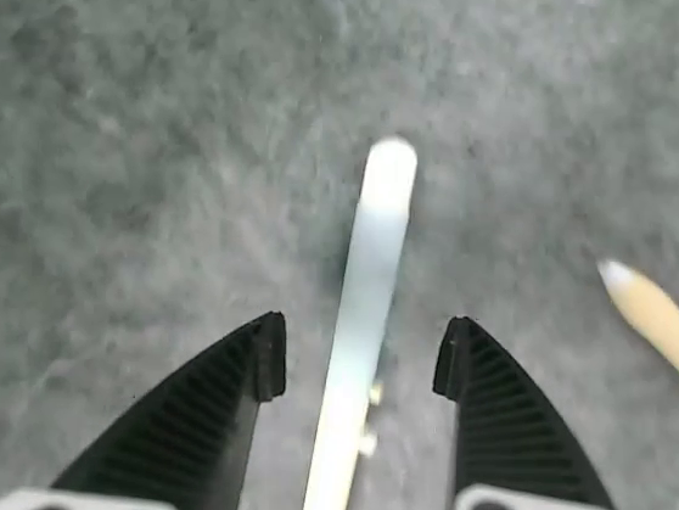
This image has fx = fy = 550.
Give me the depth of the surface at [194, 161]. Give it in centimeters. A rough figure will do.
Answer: 13 centimeters
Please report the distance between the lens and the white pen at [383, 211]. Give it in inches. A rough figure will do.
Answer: 5 inches
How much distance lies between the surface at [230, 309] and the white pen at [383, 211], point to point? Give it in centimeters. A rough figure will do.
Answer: 5 centimeters
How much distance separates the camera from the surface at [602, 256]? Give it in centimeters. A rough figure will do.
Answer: 14 centimeters
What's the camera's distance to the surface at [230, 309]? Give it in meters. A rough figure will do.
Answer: 0.14 meters
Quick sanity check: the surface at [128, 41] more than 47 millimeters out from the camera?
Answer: yes
